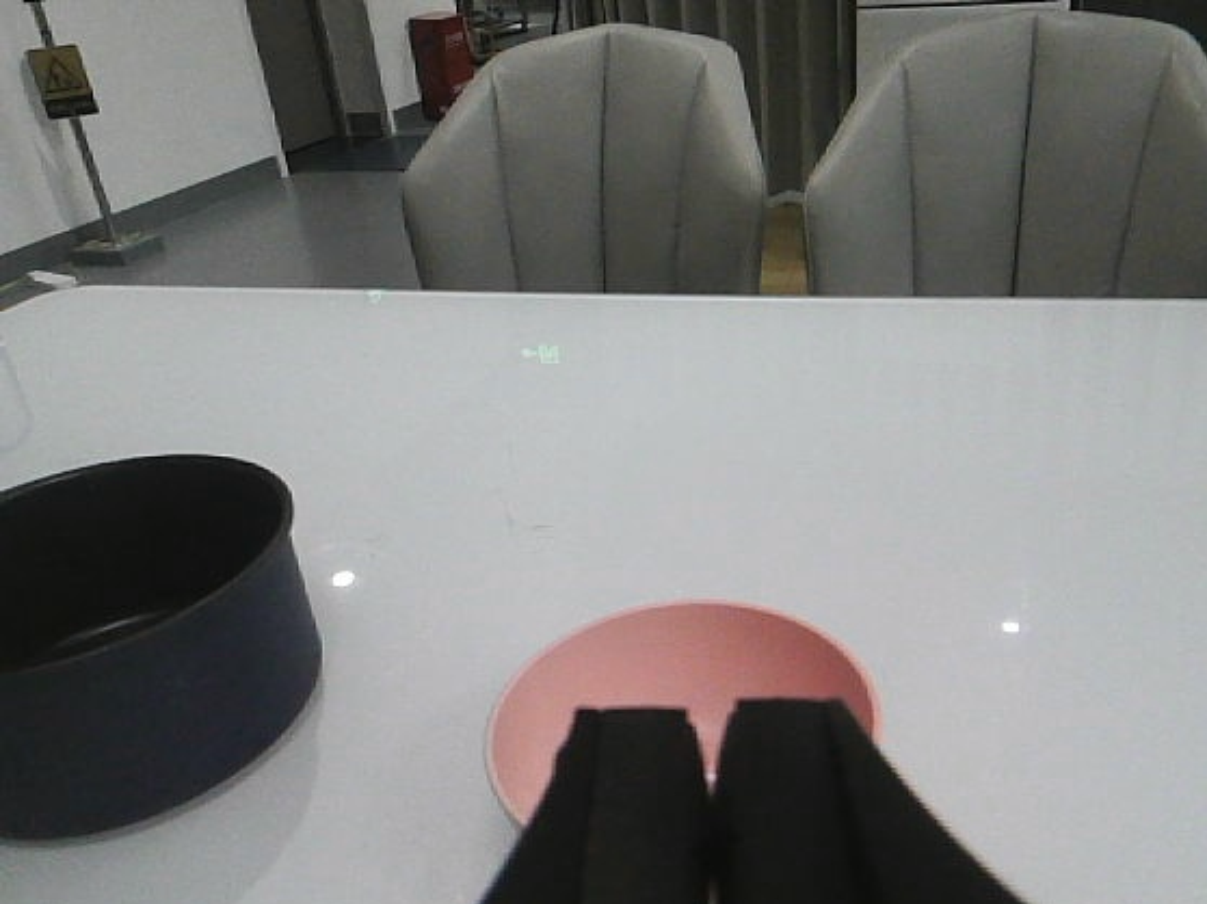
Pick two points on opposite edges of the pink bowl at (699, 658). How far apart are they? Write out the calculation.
True size ≈ 13.6 cm
Opposite edges: (487, 736), (848, 654)
Apparent size = sqrt((848 - 487)^2 + (736 - 654)^2) = 370 px
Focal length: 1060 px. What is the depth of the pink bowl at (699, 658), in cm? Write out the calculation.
Distance = focal length * true size / apparent size = 1060 * 13.6 / 370 = 39.0 cm
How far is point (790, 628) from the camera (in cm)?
41.7
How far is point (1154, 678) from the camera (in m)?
0.458
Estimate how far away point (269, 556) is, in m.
0.435
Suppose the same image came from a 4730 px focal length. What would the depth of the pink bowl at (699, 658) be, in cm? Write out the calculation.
Distance = focal length * true size / apparent size = 4730 * 13.6 / 370 = 173.9 cm
